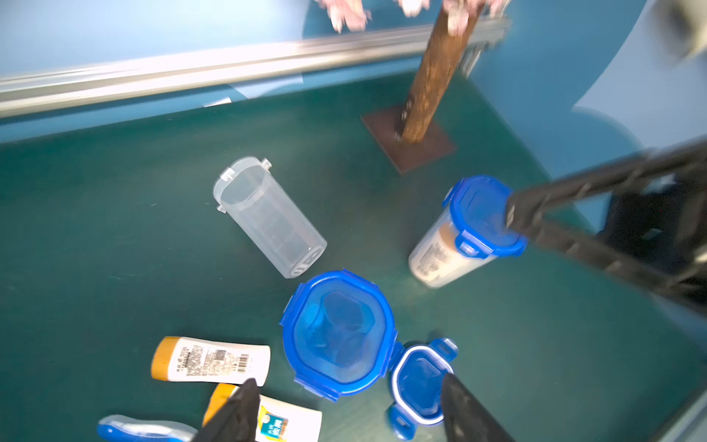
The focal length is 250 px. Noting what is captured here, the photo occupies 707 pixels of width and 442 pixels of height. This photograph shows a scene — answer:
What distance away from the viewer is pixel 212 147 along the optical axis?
1.291ft

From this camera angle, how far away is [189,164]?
1.236ft

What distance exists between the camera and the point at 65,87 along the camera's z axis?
30.9 cm

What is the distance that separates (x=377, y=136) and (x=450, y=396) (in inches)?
17.16

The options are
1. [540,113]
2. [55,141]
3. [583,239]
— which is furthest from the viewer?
[540,113]

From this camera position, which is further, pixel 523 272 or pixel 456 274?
pixel 523 272

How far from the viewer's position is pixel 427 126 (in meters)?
0.440

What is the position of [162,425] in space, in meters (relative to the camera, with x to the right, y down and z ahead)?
(-0.188, 0.177, 0.251)

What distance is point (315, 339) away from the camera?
20.1cm

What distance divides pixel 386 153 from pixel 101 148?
439mm

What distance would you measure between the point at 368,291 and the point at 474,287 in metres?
0.247

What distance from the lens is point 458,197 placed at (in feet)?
0.829

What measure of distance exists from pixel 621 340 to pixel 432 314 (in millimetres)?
310

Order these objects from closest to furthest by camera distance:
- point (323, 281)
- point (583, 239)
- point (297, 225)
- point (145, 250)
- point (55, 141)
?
1. point (583, 239)
2. point (323, 281)
3. point (297, 225)
4. point (145, 250)
5. point (55, 141)

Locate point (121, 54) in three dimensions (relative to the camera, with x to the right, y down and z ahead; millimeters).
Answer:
(-310, -238, 340)

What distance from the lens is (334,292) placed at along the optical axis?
0.210m

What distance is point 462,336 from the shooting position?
34.5 cm

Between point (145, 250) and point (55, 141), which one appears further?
point (55, 141)

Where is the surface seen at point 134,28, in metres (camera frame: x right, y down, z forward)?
(-0.282, -0.261, 0.328)

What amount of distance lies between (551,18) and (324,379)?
64.5 cm

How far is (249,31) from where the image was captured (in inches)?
15.02

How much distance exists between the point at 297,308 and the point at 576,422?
1.343ft

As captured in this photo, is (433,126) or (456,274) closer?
(456,274)
